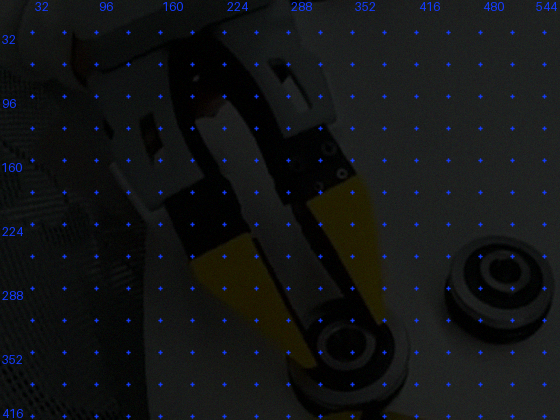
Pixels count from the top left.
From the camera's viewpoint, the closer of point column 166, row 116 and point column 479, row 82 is point column 166, row 116.
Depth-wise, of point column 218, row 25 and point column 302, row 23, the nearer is point column 218, row 25.
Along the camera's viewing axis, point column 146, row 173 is 0.126 m out.
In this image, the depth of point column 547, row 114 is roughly 0.230 m.
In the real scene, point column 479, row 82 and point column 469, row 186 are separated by 0.136 m, point to point.
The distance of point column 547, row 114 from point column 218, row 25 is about 0.236 m.
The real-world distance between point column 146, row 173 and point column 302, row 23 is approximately 0.406 m.
